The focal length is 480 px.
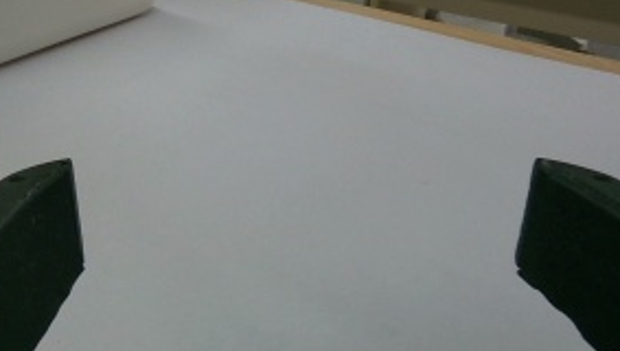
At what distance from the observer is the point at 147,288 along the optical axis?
0.187 m

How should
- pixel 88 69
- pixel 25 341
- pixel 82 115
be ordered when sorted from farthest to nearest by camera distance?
pixel 88 69 > pixel 82 115 > pixel 25 341

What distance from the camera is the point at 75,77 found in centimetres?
32.8

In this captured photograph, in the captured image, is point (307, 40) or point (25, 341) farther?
point (307, 40)

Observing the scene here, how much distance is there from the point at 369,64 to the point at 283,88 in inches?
3.15

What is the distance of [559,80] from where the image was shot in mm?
373

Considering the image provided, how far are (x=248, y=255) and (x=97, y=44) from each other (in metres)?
0.268

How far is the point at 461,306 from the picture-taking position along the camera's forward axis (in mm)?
195

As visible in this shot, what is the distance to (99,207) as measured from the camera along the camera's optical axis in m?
0.222

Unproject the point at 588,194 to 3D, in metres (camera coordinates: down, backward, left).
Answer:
(0.003, -0.085, -0.046)

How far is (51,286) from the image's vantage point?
78mm

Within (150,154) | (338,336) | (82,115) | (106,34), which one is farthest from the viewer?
(106,34)

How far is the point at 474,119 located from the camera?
0.316m

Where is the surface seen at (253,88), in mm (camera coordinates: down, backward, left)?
(-61, -331, 41)

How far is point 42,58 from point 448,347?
0.348 metres

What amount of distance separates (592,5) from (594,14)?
24 millimetres

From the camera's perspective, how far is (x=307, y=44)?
0.400 meters

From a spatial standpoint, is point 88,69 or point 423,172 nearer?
point 423,172

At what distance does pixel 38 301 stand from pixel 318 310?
4.96 inches

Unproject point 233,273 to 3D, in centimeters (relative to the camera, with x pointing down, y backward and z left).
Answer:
(4.0, -19.8, 3.2)

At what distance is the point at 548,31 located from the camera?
1.320 meters

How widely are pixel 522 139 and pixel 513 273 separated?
11.6cm
